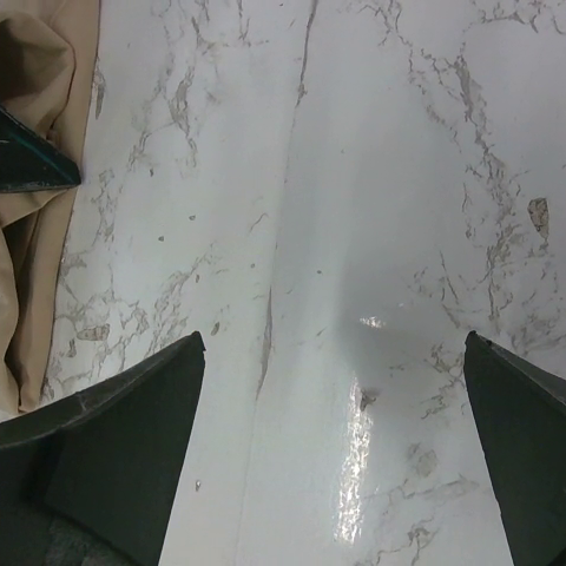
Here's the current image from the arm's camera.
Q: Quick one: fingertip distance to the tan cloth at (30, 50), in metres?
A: 0.251
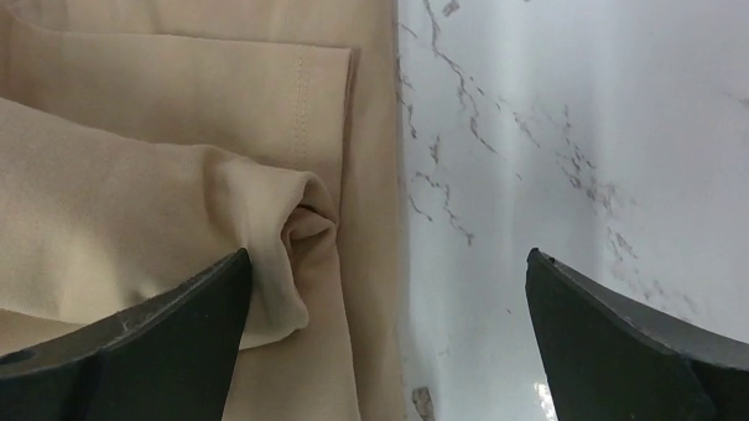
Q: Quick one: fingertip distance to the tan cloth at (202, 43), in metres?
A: 0.110
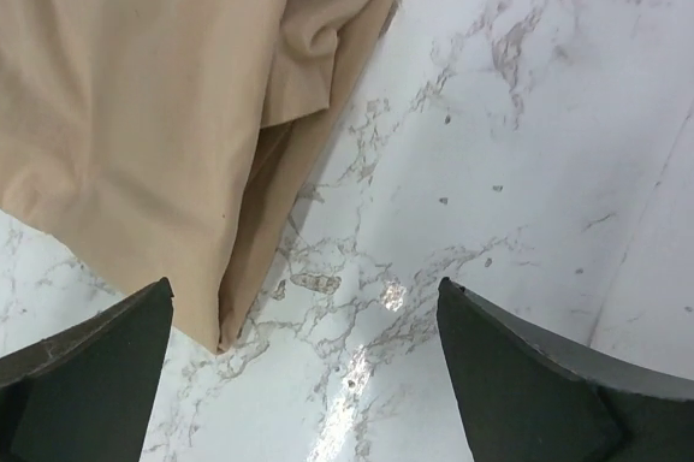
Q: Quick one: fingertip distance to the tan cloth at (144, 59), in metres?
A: 0.174
